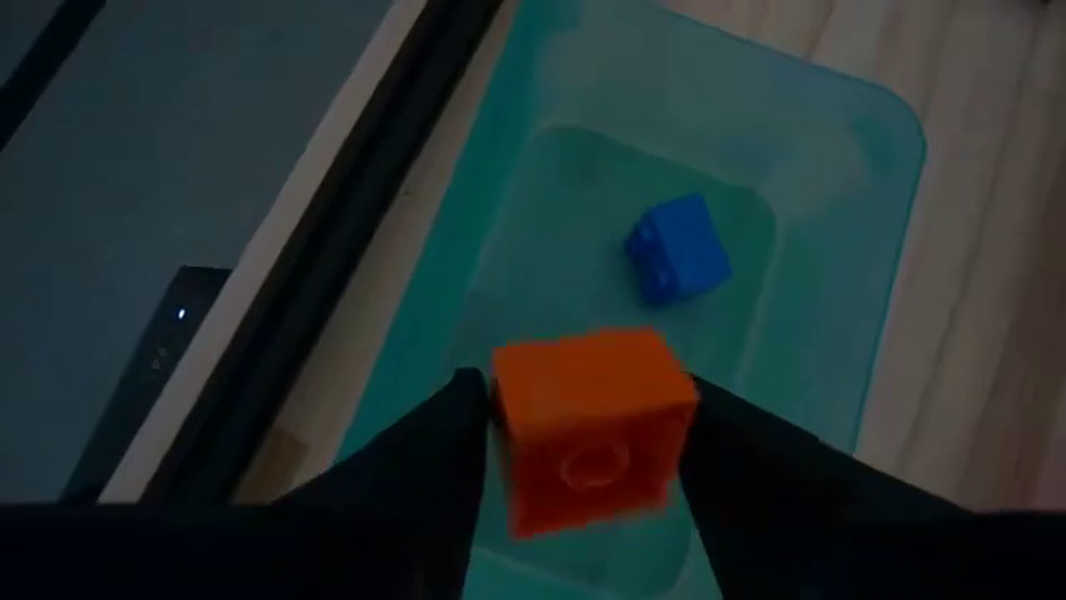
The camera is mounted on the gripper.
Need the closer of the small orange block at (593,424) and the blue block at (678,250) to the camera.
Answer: small orange block
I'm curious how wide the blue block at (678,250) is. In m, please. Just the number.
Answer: 0.034
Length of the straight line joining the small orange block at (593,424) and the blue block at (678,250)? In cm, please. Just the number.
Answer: 10.9
